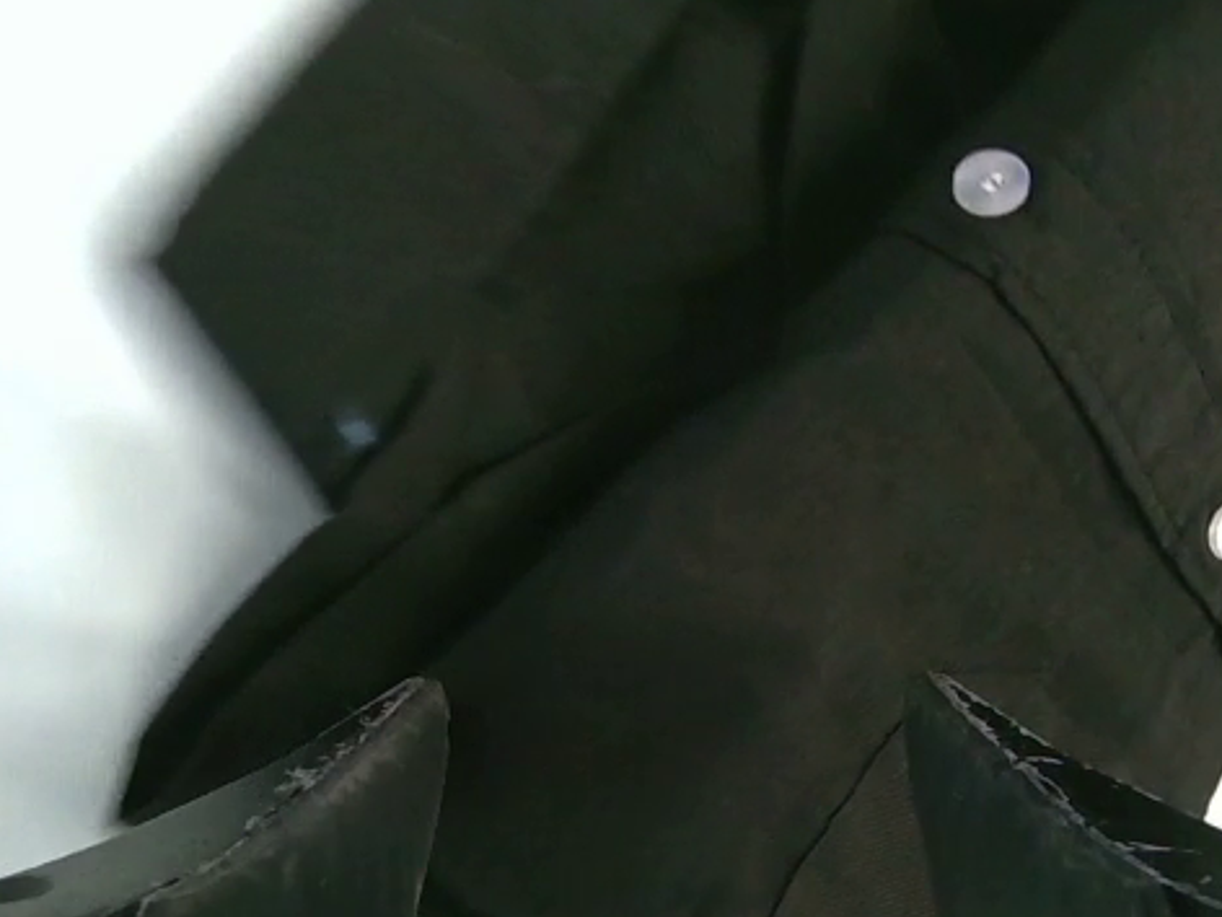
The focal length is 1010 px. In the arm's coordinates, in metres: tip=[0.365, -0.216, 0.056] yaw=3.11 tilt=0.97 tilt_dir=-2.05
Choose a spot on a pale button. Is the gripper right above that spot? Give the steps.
Pale button: pixel (995, 177)
Spot straight below the gripper: (642, 687)
Gap right in the image ~ 0.061 m
Gap up in the image ~ 0.084 m
Image right, in the arm's axes = (cos(yaw), sin(yaw)) = (cos(3.11), sin(3.11)) = (-1.000, 0.032)
Image up, in the arm's axes = (-sin(yaw), cos(yaw)) = (-0.032, -1.000)
Move = gap right * image right + gap up * image up = 0.061 * (-1.000, 0.032) + 0.084 * (-0.032, -1.000) = (-0.064, -0.082) m
New position = tip + move = (0.365, -0.216) + (-0.064, -0.082) = (0.301, -0.298) m
Distance to move = sqrt((-0.064)**2 + (-0.082)**2) = 0.104 m
Lined up (within 0.02 m)? 0.104 >= 0.02, so no
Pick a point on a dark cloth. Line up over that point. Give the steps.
Dark cloth: pixel (702, 436)
Spot straight below the gripper: (642, 687)
Gap right in the image ~ 0.013 m
Gap up in the image ~ 0.039 m
Image right, in the arm's axes = (cos(yaw), sin(yaw)) = (cos(3.11), sin(3.11)) = (-1.000, 0.032)
Image up, in the arm's axes = (-sin(yaw), cos(yaw)) = (-0.032, -1.000)
Move = gap right * image right + gap up * image up = 0.013 * (-1.000, 0.032) + 0.039 * (-0.032, -1.000) = (-0.014, -0.039) m
New position = tip + move = (0.365, -0.216) + (-0.014, -0.039) = (0.351, -0.255) m
Distance to move = sqrt((-0.014)**2 + (-0.039)**2) = 0.041 m
Lined up before the move (within 0.02 m)? 0.041 >= 0.02, so no
